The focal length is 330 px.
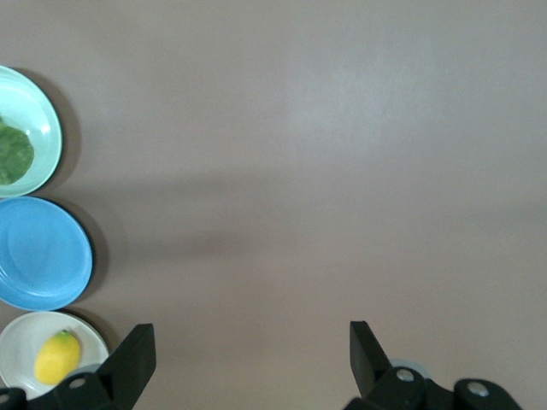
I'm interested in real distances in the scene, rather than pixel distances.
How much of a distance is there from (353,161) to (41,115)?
1.604 feet

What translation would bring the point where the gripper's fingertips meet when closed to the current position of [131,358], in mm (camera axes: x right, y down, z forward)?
(-44, -2, -40)

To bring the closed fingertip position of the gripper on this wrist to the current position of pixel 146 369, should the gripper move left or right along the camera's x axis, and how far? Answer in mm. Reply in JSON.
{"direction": "left", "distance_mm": 44}

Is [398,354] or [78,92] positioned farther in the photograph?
[398,354]

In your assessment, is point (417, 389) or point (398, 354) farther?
point (398, 354)

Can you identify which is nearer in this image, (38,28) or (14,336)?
(38,28)

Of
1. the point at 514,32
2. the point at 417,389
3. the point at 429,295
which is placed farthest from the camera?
the point at 429,295

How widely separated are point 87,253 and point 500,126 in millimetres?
694

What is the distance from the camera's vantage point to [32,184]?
52.3 centimetres

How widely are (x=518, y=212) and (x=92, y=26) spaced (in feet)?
2.38

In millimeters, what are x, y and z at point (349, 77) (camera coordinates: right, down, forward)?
(112, -195, 497)

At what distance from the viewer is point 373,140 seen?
516 mm

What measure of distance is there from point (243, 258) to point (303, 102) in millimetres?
273

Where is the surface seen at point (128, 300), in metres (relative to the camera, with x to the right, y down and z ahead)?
(-0.261, 0.167, 0.583)

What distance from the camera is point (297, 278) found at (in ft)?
1.86

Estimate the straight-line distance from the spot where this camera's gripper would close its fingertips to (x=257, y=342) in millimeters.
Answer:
467

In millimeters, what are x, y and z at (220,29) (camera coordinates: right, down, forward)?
(-83, -263, 488)

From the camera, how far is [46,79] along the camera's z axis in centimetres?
50.8

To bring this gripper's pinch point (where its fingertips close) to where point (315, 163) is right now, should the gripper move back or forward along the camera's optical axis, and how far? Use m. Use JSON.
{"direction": "forward", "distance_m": 0.362}

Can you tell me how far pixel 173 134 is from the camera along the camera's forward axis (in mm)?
522

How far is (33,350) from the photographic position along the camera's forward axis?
59.9cm

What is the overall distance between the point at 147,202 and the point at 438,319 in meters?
0.54

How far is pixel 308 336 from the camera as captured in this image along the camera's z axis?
58.8 centimetres

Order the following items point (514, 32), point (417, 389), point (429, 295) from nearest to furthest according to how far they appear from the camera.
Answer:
point (417, 389) < point (514, 32) < point (429, 295)

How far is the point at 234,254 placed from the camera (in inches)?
22.07

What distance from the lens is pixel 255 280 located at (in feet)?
1.87

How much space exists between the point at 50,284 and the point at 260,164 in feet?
1.38
